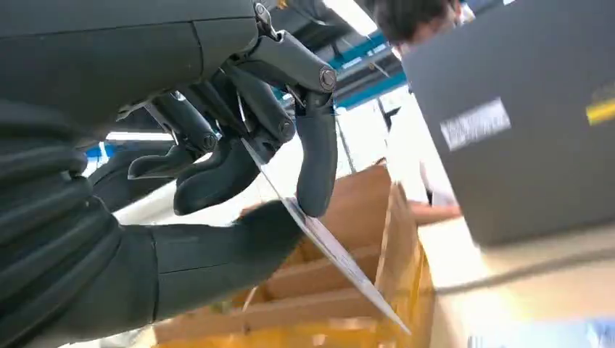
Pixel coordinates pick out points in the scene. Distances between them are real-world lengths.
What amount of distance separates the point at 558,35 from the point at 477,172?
0.151 m

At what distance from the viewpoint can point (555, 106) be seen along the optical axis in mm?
312

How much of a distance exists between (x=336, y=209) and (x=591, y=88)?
27.3 cm

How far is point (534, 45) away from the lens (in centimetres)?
30.4

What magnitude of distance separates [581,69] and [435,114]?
0.135 metres

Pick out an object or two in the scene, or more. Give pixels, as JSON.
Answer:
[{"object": "card", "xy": [329, 247]}]

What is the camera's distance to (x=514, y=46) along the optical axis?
30.9cm

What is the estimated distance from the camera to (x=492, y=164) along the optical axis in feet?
1.141

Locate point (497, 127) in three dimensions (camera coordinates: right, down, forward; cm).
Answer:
(19.7, -5.7, 33.6)

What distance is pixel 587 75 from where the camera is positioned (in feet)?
0.972

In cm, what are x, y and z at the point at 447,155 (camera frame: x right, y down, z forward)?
(15.4, -2.8, 36.3)

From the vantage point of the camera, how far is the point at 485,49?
319mm

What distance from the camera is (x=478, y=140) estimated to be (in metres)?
0.347

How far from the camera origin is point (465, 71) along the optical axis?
33.1cm

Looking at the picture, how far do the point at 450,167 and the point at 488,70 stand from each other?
110 mm
